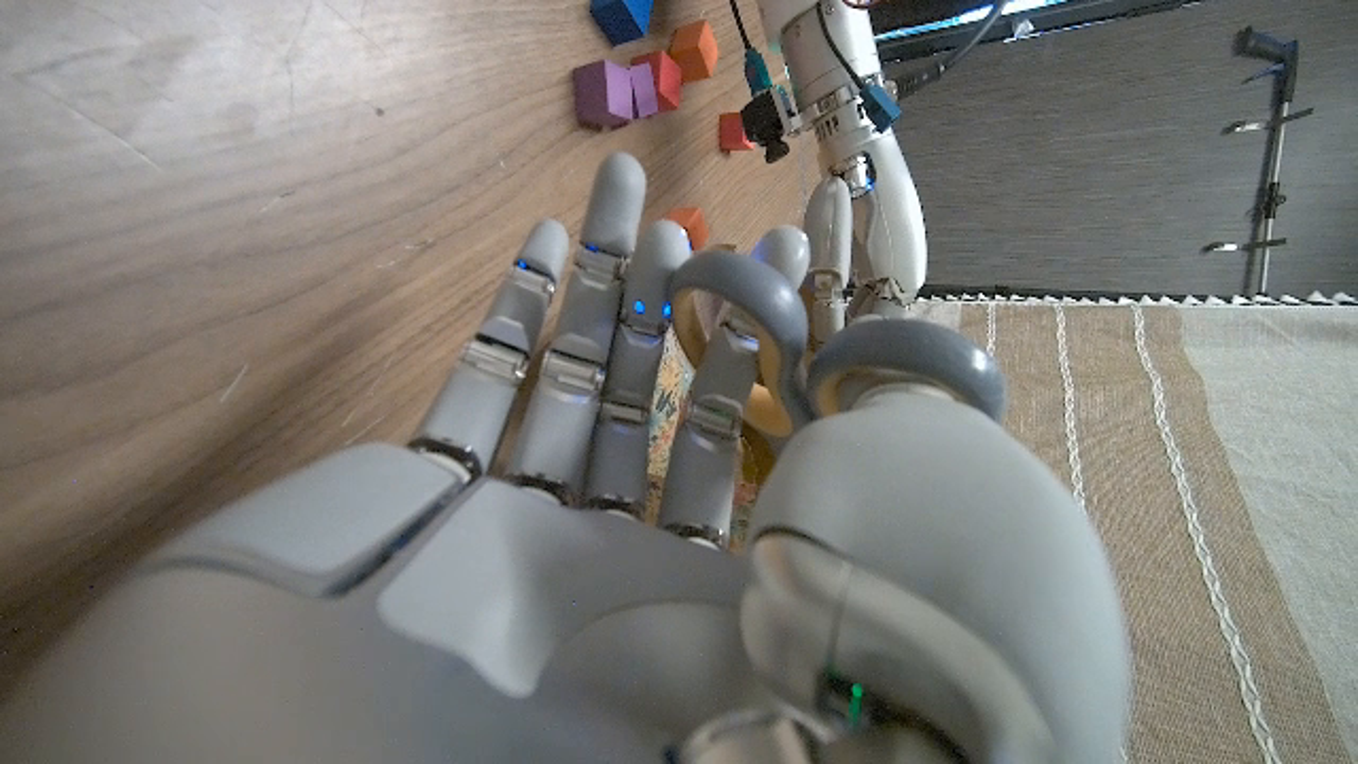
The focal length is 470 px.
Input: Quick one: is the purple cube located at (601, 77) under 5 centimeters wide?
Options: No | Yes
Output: Yes
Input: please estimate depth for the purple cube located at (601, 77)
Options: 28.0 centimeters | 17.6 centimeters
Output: 28.0 centimeters
